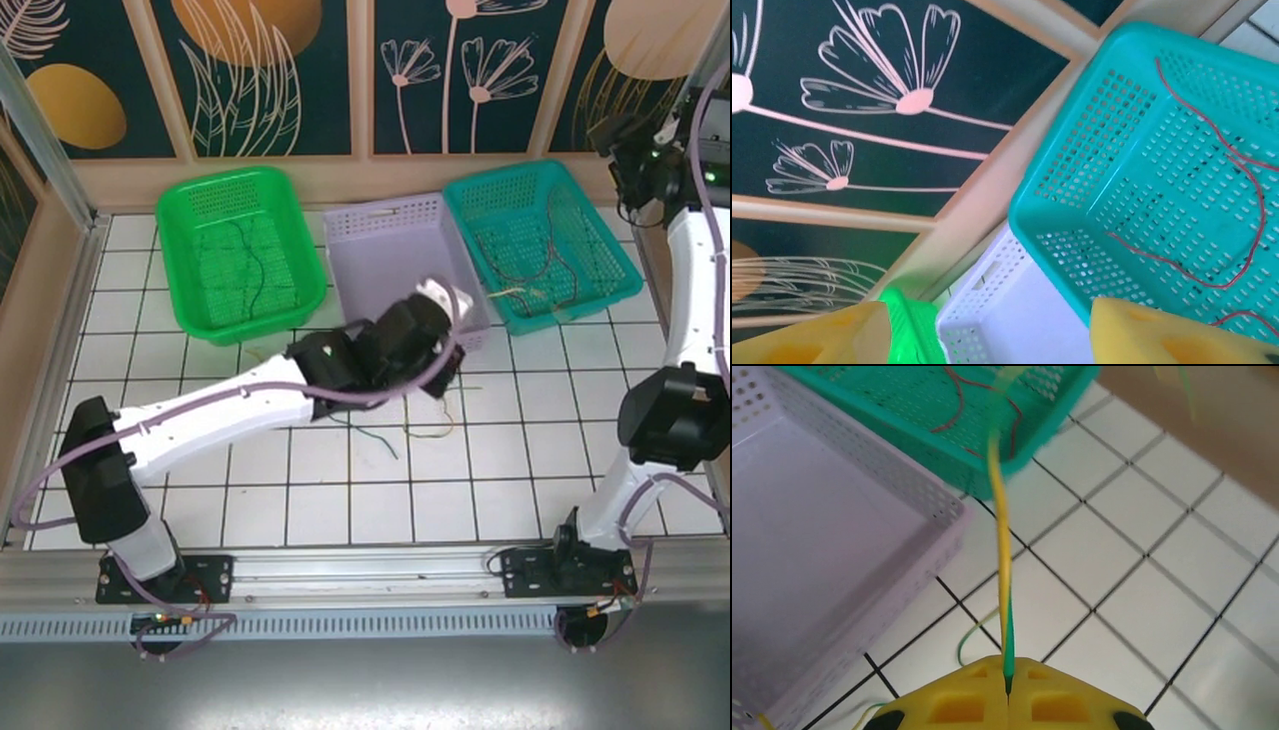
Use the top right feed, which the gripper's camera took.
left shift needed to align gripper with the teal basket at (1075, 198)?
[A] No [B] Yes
A
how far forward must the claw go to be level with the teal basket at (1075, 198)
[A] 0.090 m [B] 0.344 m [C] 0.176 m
B
